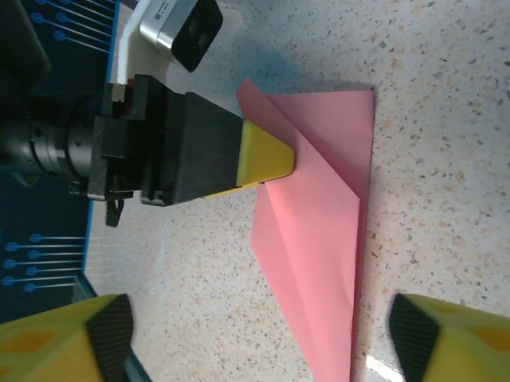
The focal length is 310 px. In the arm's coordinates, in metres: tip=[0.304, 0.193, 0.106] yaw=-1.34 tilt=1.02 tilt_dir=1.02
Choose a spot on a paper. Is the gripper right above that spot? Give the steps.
Paper: pixel (311, 211)
Spot straight below the gripper: (408, 284)
Offset right in the picture ≈ -0.057 m
Offset up in the picture ≈ 0.043 m
Picture right, in the arm's axes = (cos(yaw), sin(yaw)) = (cos(-1.34), sin(-1.34)) = (0.229, -0.973)
Picture up, in the arm's axes = (-sin(yaw), cos(yaw)) = (0.973, 0.229)
Move = offset right × picture right + offset up × picture up = -0.057 × (0.229, -0.973) + 0.043 × (0.973, 0.229) = (0.029, 0.065) m
Goal = tip + move = (0.304, 0.193) + (0.029, 0.065) = (0.333, 0.258) m
Length of the move = √(0.029² + 0.065²) = 0.071 m
Lined up (within 0.02 m)? 0.071 ≥ 0.02, so no
